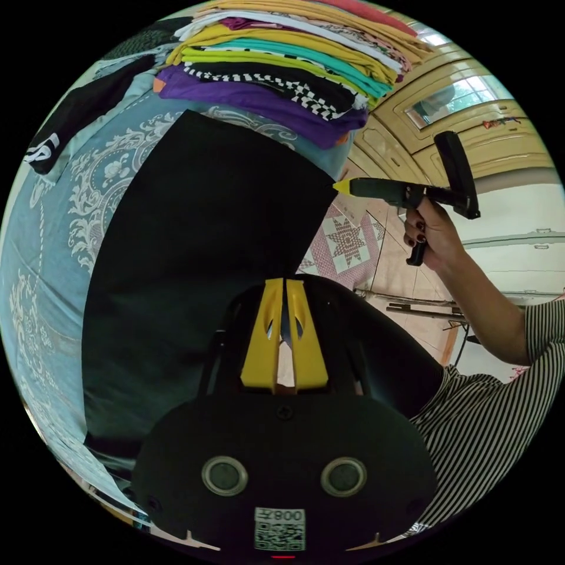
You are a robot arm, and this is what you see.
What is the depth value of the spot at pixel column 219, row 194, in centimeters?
25.6
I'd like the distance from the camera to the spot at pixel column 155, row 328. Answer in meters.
0.226
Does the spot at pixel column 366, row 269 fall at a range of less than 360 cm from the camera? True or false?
true
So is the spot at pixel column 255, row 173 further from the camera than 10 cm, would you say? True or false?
true
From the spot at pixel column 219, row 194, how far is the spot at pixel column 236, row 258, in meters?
0.123
